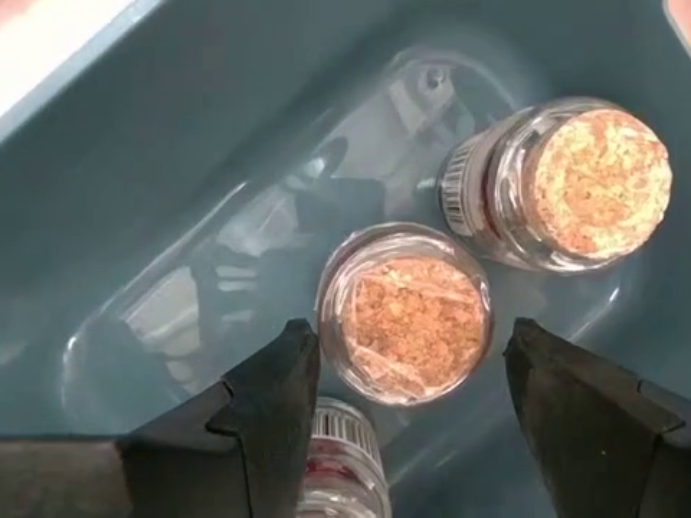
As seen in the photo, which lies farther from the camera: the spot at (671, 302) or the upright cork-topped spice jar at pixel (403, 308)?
spot at (671, 302)

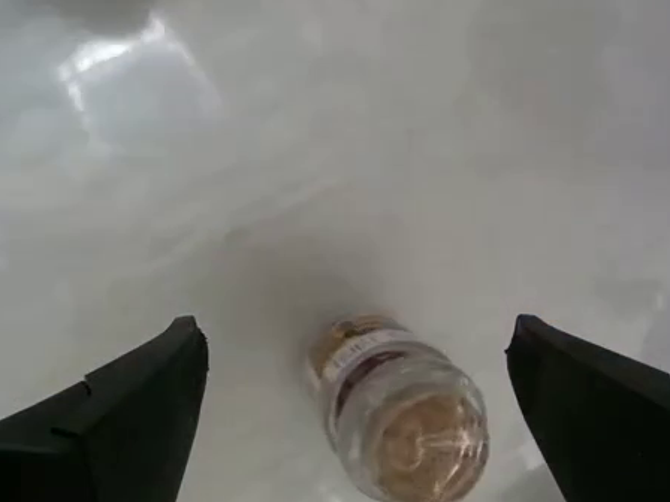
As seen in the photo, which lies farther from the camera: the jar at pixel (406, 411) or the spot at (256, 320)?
spot at (256, 320)

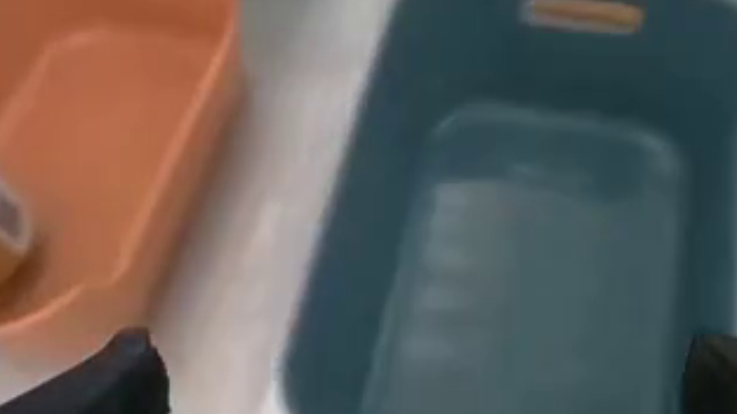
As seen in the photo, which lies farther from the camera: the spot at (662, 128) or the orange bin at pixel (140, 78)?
orange bin at pixel (140, 78)

